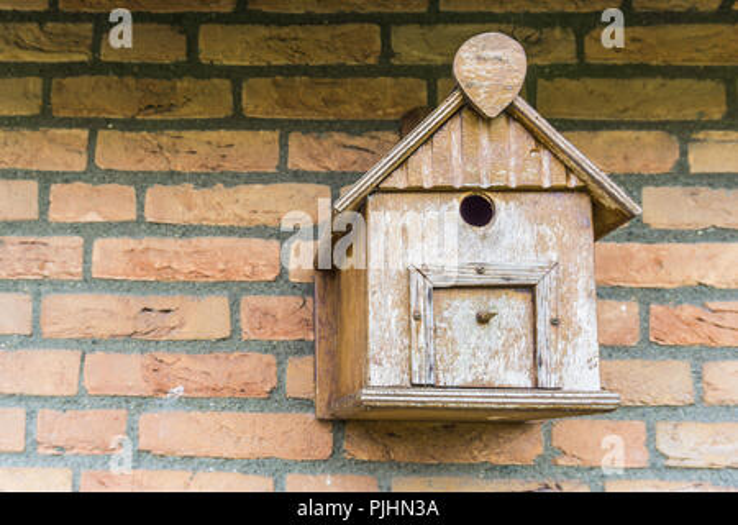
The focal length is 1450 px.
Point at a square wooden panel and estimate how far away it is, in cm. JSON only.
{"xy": [487, 337], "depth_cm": 134.5}
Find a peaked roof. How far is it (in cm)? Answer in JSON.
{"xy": [540, 128], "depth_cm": 136.6}
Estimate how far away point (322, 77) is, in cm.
163.4
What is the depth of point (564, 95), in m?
1.635
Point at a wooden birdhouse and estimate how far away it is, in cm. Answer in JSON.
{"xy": [469, 263], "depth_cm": 135.9}
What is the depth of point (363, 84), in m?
1.632
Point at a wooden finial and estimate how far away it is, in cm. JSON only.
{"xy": [491, 71], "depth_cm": 136.0}
